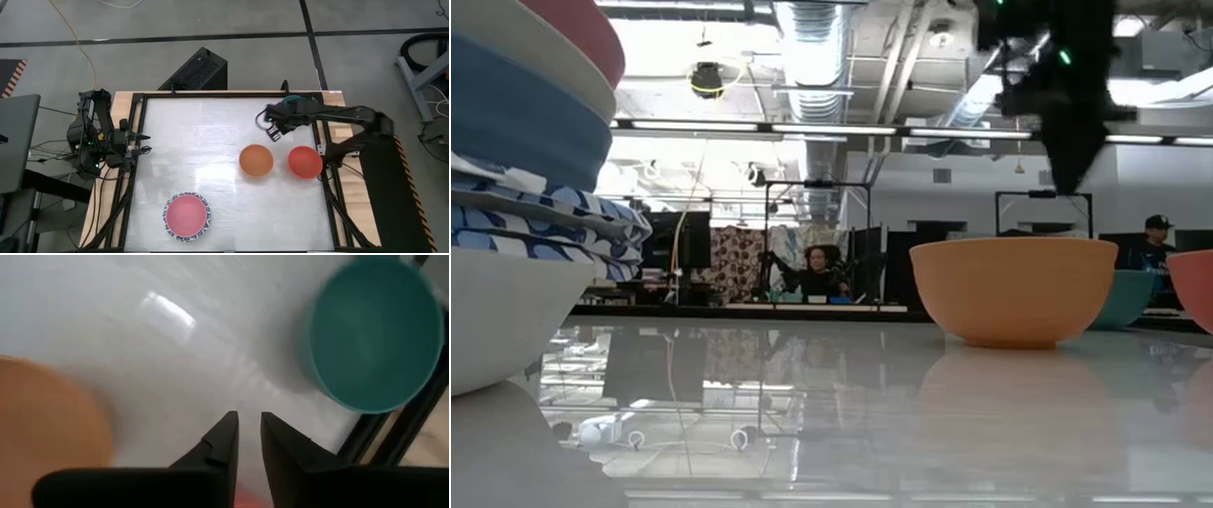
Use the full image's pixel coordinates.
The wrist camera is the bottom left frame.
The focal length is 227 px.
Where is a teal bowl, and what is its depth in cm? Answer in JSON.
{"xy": [376, 332], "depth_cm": 28.3}
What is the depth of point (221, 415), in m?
0.283
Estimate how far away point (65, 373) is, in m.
0.254
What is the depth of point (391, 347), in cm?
27.5
